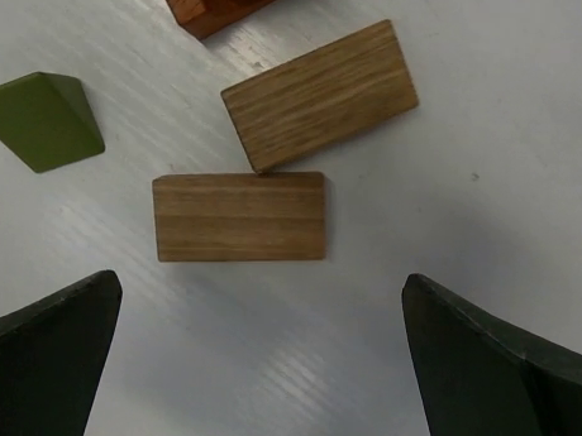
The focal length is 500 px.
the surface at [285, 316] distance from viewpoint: 0.194 meters
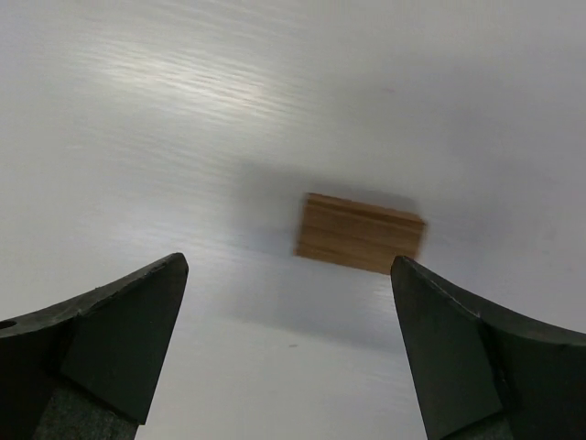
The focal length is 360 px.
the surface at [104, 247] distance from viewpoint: 0.199 meters
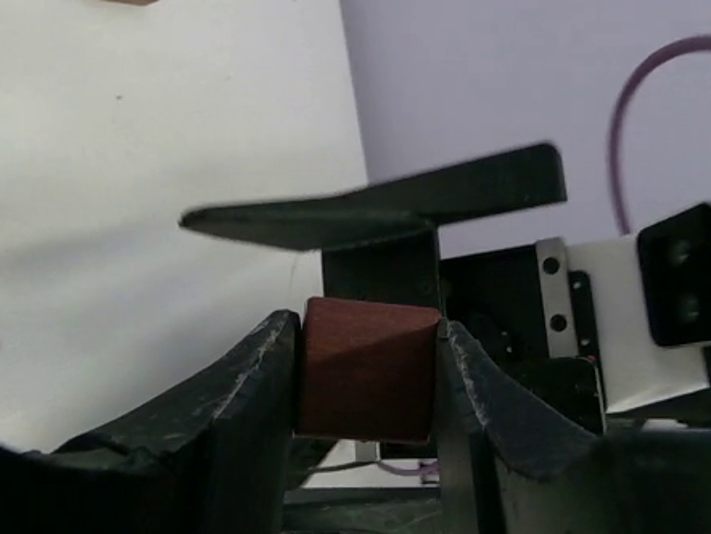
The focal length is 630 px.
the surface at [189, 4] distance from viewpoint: 0.495 meters
